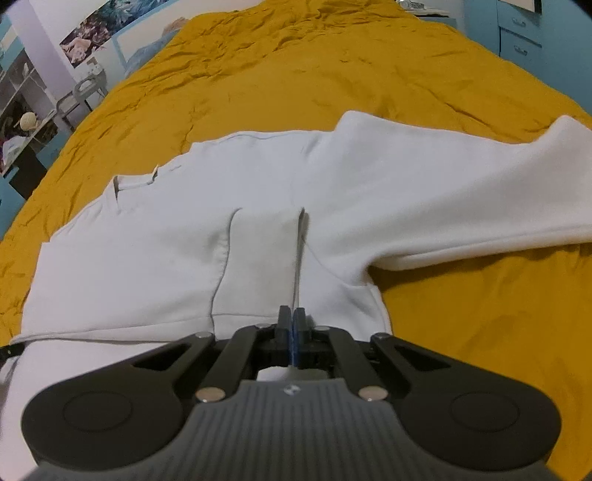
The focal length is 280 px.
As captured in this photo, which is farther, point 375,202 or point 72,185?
point 72,185

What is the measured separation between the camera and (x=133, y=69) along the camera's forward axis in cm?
99.7

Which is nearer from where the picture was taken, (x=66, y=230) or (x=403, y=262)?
(x=403, y=262)

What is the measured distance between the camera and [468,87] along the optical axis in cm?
25.7

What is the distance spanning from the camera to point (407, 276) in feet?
0.475

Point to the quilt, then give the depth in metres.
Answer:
(481, 333), 0.109 metres

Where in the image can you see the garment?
(147,259)

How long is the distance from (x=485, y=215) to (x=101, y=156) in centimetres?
75.1

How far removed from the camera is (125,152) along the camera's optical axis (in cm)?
47.7

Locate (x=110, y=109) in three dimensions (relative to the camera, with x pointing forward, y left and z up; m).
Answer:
(0.824, 0.728, 0.560)

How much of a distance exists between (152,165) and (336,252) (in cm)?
34.5

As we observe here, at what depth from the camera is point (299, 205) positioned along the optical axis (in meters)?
0.213

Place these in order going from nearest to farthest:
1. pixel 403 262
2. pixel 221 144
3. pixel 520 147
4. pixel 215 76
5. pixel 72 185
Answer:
pixel 403 262 → pixel 520 147 → pixel 221 144 → pixel 72 185 → pixel 215 76

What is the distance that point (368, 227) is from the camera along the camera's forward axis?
167mm

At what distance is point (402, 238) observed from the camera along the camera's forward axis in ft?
0.508

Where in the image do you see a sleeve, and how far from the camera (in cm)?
(462, 207), 14.6 cm

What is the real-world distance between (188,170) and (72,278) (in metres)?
0.206

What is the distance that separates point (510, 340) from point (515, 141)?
0.202m

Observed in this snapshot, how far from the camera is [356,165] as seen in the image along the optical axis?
21.3 centimetres

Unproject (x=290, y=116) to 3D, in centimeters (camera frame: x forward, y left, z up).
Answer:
(31.1, 0.2, 16.3)
